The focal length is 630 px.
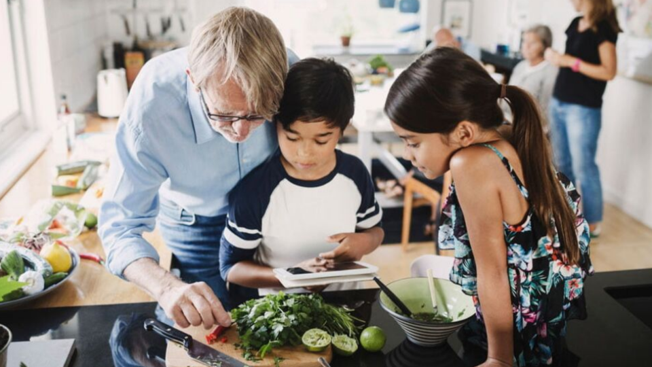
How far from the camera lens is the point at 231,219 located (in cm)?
162

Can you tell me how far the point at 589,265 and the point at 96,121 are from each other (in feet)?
9.06

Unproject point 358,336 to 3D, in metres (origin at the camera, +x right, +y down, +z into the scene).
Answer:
(0.07, 0.32, 1.32)

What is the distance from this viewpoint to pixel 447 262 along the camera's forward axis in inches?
66.7

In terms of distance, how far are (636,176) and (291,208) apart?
332 centimetres

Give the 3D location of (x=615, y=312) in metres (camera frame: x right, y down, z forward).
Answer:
(0.65, 0.29, 1.40)

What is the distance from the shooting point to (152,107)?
5.00ft

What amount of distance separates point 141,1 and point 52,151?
1.88 m

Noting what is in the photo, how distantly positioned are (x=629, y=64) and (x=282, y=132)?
132 inches

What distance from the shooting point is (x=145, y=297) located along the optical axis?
1639mm

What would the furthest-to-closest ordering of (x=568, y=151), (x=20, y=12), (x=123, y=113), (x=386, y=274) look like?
(x=568, y=151) > (x=386, y=274) > (x=20, y=12) > (x=123, y=113)

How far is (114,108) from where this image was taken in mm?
3404

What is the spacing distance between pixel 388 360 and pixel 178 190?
29.9 inches

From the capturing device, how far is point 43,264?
5.25 ft

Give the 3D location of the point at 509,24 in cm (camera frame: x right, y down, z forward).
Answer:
(168, -145, 571)

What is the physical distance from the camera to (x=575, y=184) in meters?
4.28

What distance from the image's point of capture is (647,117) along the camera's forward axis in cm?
402

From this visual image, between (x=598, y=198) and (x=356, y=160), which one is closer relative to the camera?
(x=356, y=160)

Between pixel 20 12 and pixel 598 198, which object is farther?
pixel 598 198

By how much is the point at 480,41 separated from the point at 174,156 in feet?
17.1

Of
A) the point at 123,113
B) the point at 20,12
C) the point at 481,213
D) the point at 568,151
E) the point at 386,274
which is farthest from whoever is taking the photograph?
the point at 568,151

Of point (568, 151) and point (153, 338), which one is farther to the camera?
point (568, 151)

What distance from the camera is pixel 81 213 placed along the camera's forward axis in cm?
202
